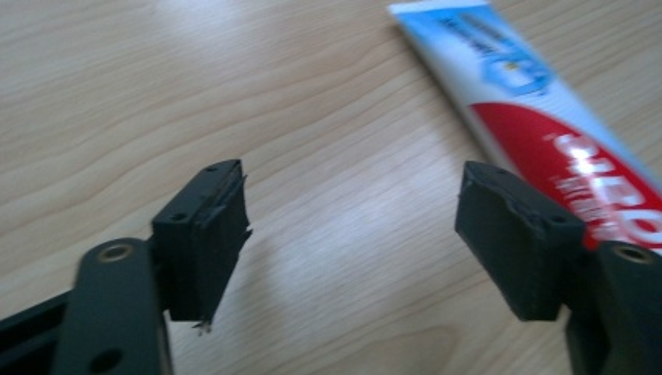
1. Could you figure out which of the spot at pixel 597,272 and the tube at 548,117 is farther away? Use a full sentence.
Of the spot at pixel 597,272 and the tube at 548,117, the one with the larger depth is the tube at 548,117.
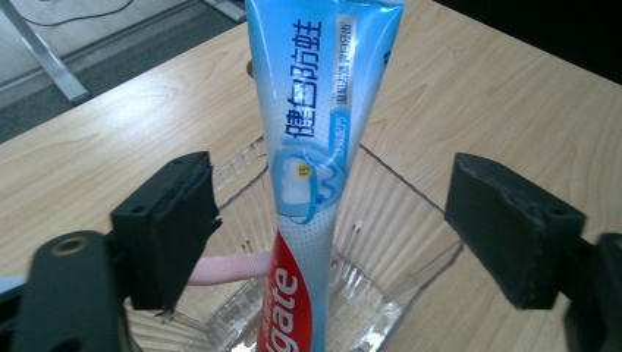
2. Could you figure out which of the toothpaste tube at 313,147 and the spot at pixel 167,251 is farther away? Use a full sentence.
Of the toothpaste tube at 313,147 and the spot at pixel 167,251, the one with the larger depth is the toothpaste tube at 313,147.
